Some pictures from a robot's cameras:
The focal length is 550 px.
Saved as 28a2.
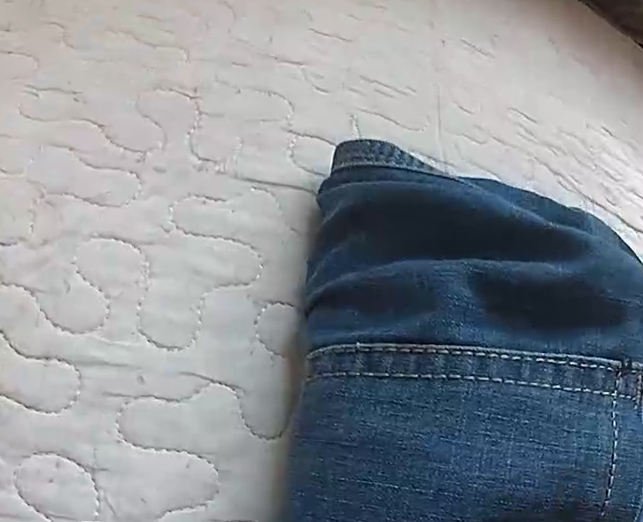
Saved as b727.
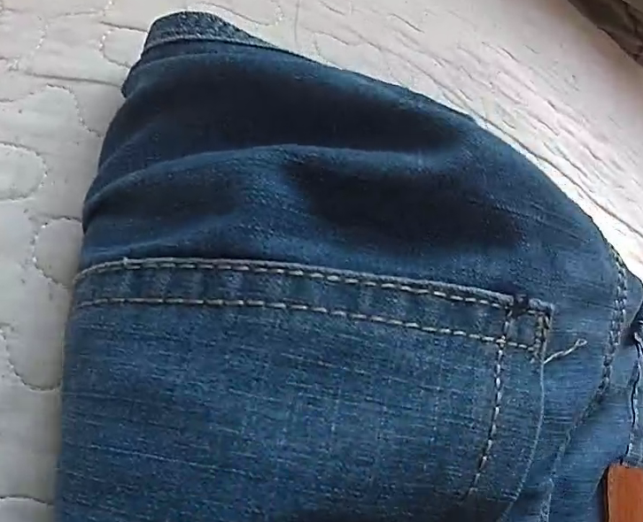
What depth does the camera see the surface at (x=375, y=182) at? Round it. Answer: 4 inches
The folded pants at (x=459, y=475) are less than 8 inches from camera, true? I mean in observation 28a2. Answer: yes
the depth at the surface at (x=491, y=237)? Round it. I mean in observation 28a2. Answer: 6 inches
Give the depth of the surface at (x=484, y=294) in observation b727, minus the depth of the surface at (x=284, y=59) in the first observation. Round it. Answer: -4 inches
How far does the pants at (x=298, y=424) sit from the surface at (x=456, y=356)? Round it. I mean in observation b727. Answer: 1 inch
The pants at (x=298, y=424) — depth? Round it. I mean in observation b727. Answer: 3 inches
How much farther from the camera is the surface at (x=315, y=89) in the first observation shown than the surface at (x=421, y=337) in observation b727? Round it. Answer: 4 inches
